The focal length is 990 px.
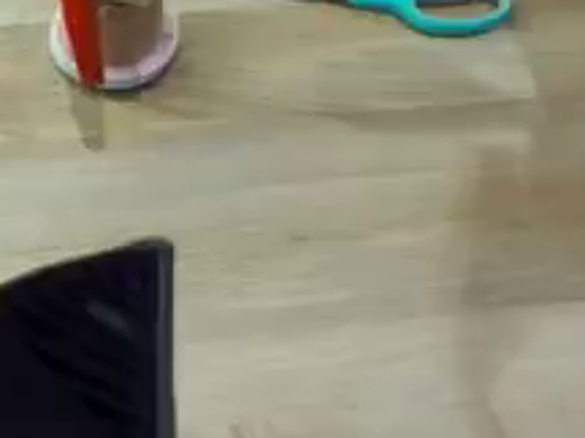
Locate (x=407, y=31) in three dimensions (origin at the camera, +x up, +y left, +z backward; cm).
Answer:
(12.2, -7.3, -64.8)

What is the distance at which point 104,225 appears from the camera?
546 millimetres

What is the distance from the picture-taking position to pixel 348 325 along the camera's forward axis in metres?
0.538

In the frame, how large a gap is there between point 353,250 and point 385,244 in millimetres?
19

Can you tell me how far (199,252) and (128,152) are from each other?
7.7 cm

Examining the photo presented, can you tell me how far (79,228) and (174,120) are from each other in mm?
93

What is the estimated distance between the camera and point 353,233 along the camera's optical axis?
56.6cm

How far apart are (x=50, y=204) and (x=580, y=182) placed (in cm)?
31.2

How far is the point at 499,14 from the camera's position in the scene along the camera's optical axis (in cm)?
65.1

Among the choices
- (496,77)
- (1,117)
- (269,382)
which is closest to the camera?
(269,382)

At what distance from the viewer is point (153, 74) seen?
1.927 ft

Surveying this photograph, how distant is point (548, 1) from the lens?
67.8 cm

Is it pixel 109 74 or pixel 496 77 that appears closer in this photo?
pixel 109 74

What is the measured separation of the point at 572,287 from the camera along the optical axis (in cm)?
56.9

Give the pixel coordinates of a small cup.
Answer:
[106, 6]

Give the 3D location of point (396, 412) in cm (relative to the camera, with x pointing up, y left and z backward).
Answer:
(-9.8, -5.2, -51.7)

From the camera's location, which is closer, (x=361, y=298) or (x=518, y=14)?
(x=361, y=298)

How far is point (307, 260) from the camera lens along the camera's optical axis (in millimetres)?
554
